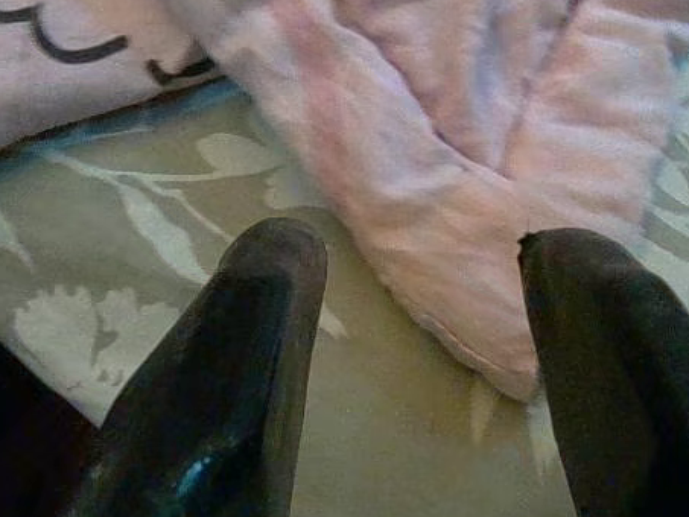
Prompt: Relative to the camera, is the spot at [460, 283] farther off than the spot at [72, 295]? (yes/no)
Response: no

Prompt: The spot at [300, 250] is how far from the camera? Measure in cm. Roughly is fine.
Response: 9

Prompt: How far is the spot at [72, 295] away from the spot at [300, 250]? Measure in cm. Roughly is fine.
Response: 11

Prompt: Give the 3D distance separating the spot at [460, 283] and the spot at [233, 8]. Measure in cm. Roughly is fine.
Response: 9

